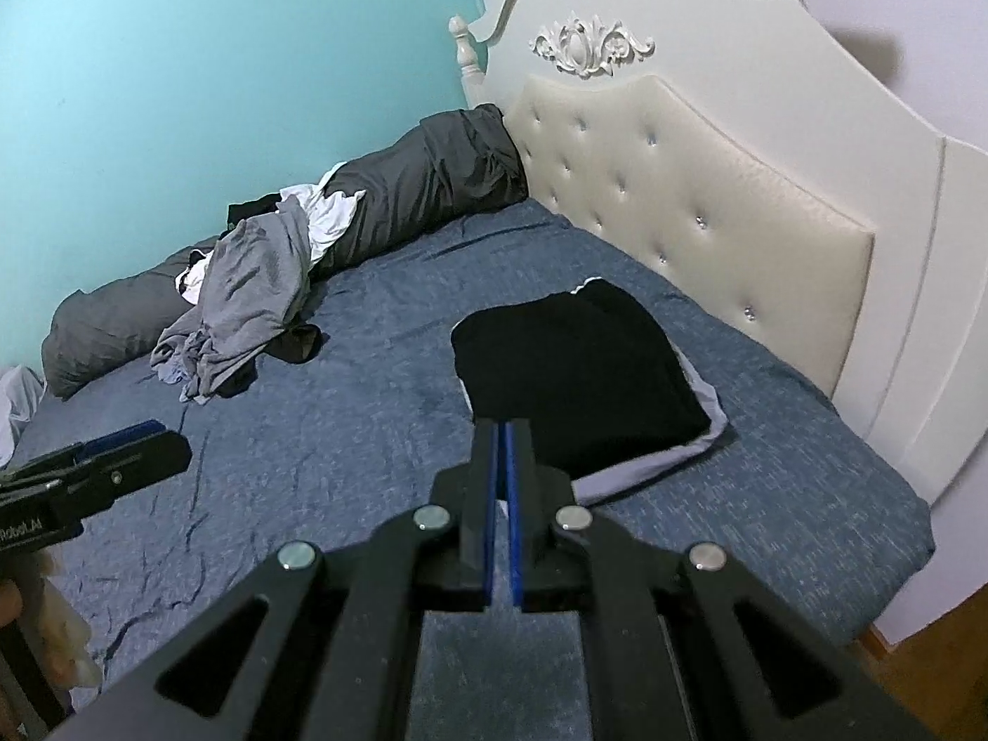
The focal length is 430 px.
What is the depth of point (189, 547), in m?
0.45
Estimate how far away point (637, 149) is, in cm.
58.3
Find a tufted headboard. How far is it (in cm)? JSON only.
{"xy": [627, 162], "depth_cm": 62.8}
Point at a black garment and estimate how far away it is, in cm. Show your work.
Location: (584, 365)
Edges: (473, 412), (672, 348)
Span in the image = sqrt((672 - 473)^2 + (412 - 348)^2) = 209 px
Real span ≈ 22.3 cm
Distance from the camera = focal length * real span / span in the image = 430 * 22.3 / 209 = 45.9 cm
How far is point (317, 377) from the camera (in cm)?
73.3
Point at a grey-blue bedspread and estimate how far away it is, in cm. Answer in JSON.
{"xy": [331, 444], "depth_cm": 59.0}
